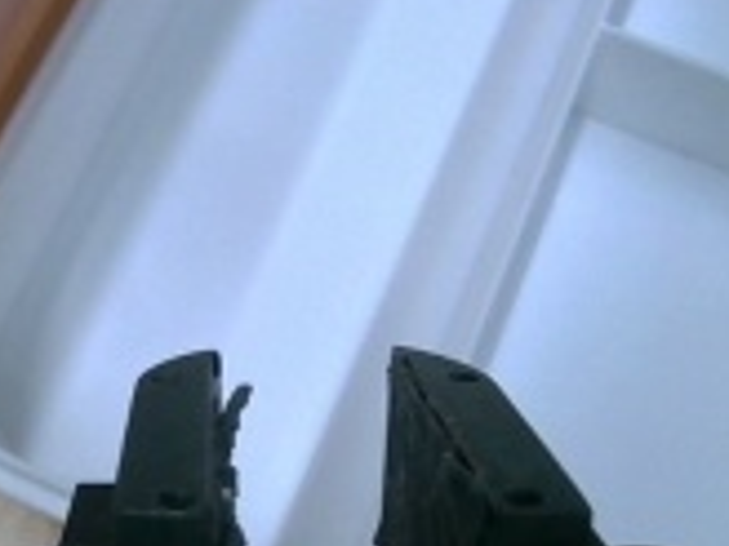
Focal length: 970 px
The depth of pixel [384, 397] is 17.2 centimetres.
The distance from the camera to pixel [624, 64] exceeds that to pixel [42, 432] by 3.0 centimetres.
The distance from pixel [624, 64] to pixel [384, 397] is 7.5 centimetres.
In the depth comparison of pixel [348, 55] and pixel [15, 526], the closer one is pixel [15, 526].
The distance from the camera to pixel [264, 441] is 16.6 centimetres.
